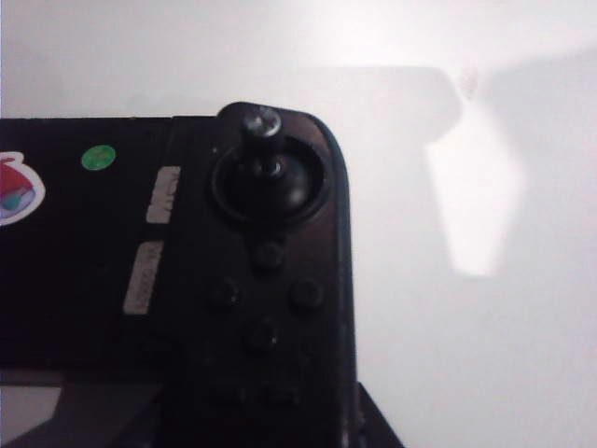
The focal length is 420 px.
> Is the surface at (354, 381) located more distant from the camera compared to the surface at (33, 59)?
No
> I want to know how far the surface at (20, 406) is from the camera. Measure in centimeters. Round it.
Close to 12 centimeters.
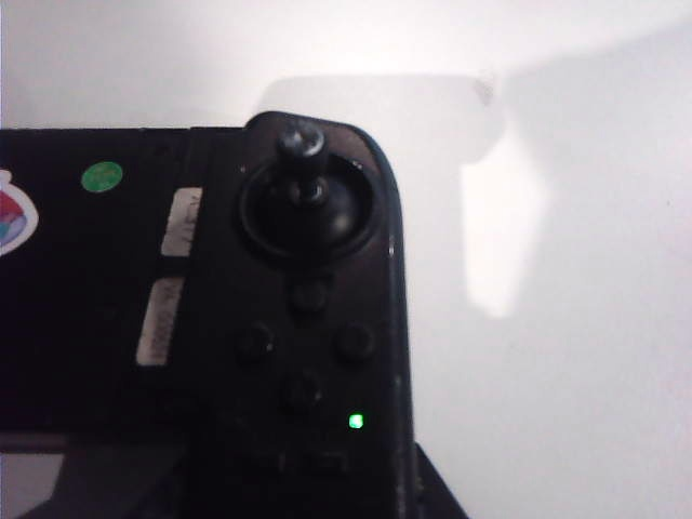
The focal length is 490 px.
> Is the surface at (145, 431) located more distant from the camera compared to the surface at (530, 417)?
No
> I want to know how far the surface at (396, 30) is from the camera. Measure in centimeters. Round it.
Close to 18 centimeters.
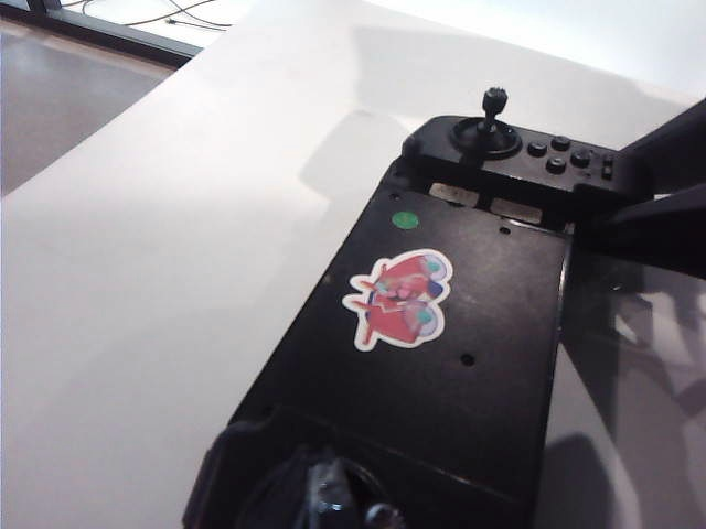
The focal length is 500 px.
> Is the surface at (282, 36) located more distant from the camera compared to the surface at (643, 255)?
Yes
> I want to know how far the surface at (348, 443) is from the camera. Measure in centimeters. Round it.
Close to 12 centimeters.
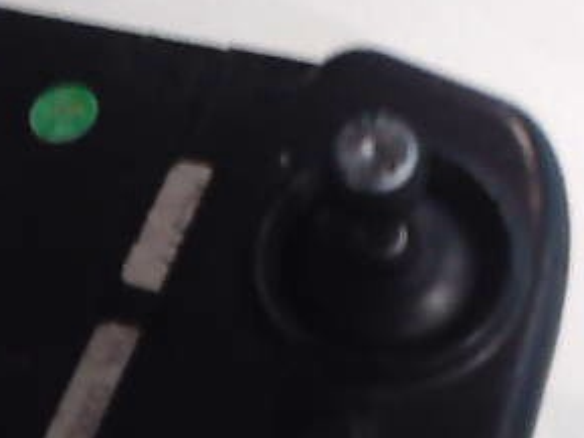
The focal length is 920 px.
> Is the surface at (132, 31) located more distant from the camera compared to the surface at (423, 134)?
Yes
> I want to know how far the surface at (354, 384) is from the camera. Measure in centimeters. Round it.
Close to 9 centimeters.
